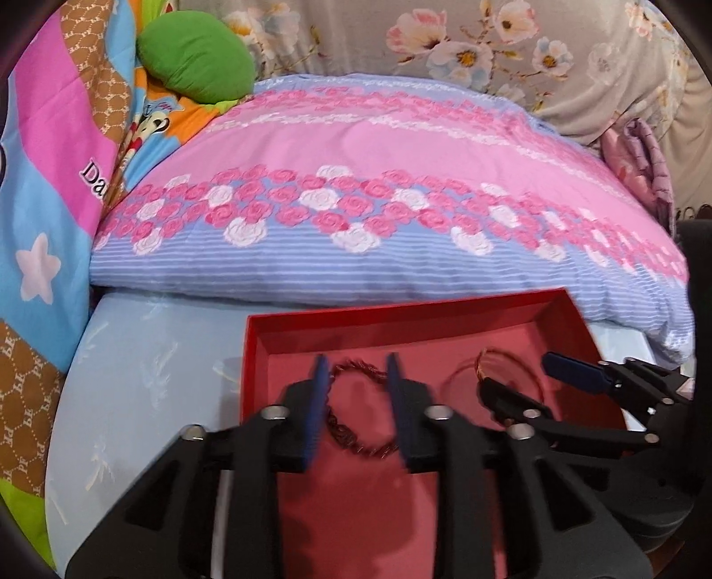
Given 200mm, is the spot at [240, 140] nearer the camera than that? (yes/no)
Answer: no
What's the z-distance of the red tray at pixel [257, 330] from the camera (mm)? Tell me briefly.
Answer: Approximately 155mm.
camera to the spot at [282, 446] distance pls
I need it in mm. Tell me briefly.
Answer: The spot at [282, 446] sits about 67mm away.
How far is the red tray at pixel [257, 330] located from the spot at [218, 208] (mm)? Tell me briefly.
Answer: The distance is about 145mm.
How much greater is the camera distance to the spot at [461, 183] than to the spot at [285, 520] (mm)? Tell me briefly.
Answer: Just about 176mm.
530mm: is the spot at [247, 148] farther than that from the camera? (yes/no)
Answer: no
